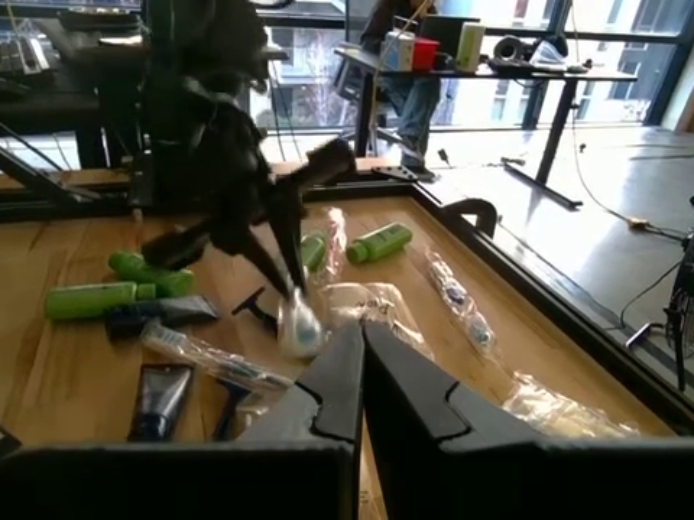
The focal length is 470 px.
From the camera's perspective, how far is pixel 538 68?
263.0 cm

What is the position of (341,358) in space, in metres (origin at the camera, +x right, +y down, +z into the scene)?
(-0.001, 0.018, 0.084)

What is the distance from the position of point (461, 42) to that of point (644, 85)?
3298 millimetres

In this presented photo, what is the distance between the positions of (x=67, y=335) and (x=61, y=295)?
0.040 metres

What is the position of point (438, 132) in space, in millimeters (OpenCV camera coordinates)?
(758, -1065, 3922)

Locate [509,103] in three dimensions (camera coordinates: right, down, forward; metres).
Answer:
(1.363, -1.321, 3.983)

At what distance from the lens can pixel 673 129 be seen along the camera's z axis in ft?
16.469

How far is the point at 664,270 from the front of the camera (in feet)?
7.986

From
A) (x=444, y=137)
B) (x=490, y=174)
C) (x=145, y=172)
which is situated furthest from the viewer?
(x=444, y=137)

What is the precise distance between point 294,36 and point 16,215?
3122 mm

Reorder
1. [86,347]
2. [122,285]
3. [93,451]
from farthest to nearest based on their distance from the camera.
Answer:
1. [122,285]
2. [86,347]
3. [93,451]

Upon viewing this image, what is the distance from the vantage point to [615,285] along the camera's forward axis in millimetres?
2266

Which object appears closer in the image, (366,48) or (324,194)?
(324,194)

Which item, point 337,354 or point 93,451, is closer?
point 93,451

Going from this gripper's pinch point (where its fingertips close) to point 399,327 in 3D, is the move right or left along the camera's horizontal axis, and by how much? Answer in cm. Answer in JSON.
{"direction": "right", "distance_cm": 4.4}

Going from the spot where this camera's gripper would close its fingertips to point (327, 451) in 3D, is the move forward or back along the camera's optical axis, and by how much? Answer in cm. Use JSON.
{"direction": "back", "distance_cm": 7.4}

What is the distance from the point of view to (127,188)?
2.156 feet

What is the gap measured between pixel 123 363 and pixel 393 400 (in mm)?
379

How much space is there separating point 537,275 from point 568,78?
8.464ft

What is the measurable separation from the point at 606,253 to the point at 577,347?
7.843 ft

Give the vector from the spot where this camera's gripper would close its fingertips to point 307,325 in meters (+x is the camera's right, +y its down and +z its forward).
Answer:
(-0.038, 0.035, 0.272)

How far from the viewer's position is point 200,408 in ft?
1.179

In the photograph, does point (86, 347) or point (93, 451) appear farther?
point (86, 347)

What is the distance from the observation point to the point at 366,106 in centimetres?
265.4

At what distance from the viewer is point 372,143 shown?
2.885m

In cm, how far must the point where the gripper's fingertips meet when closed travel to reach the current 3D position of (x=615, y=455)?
7.6

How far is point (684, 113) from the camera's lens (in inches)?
184.64
